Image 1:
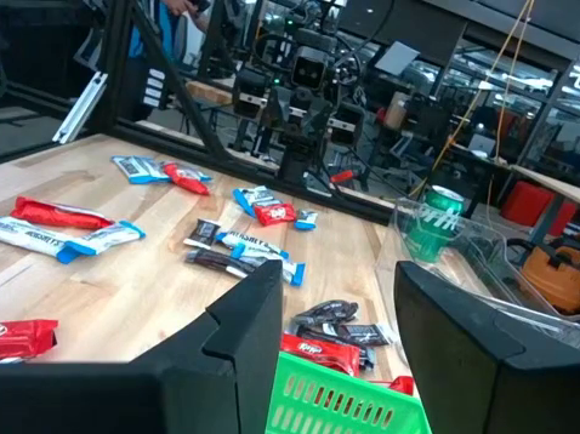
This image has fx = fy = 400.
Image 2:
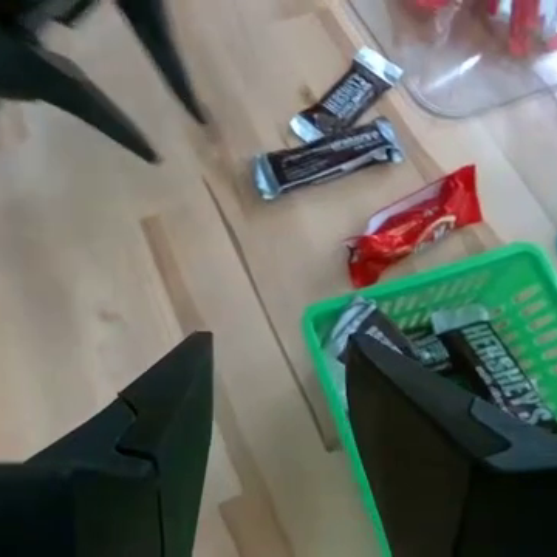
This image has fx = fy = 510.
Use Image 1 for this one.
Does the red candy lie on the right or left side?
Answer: Left.
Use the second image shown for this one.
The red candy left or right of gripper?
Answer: Right.
